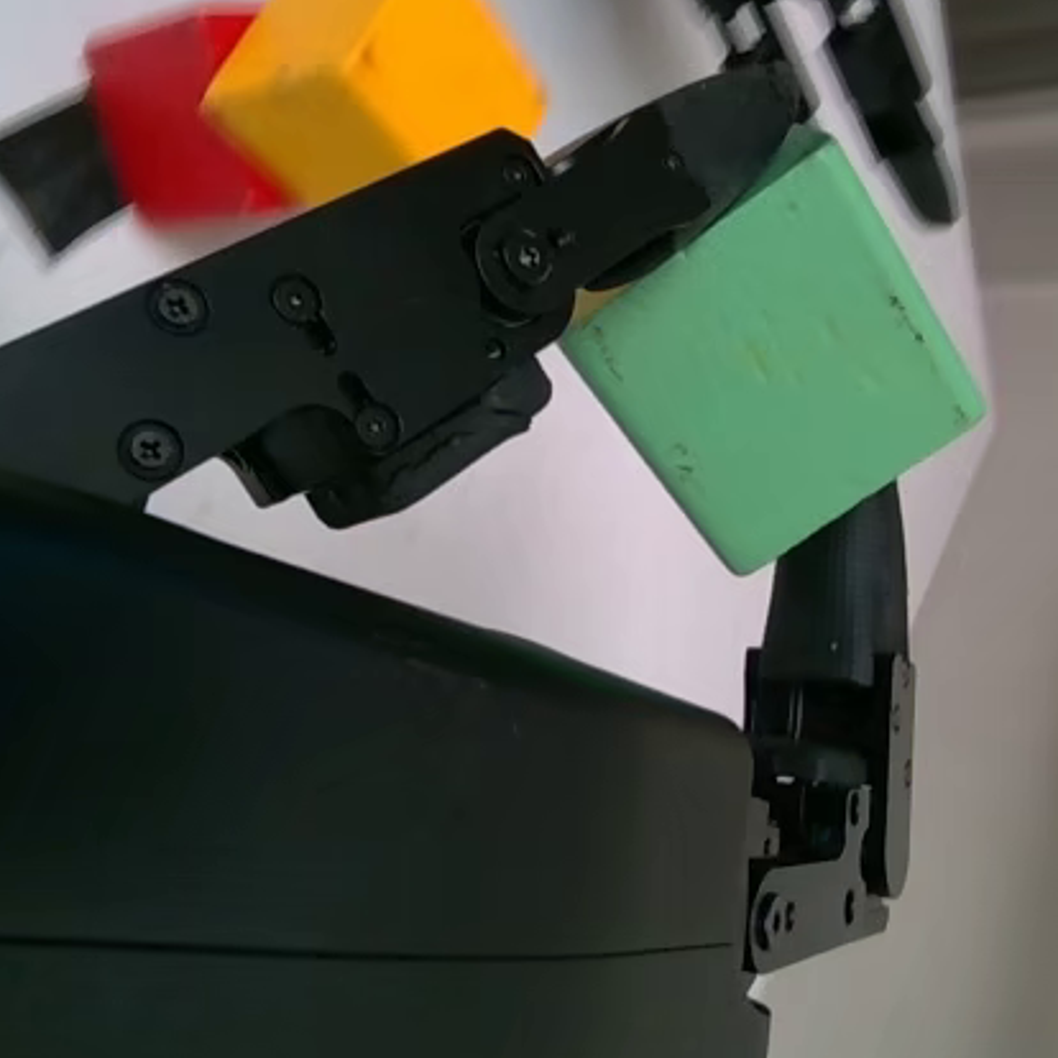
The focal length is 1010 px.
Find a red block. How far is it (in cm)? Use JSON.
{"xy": [180, 172], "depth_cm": 24.6}
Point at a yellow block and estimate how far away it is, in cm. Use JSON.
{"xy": [374, 62], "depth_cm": 20.8}
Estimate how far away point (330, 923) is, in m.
0.062
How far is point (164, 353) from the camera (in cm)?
7.2
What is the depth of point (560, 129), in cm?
40.7
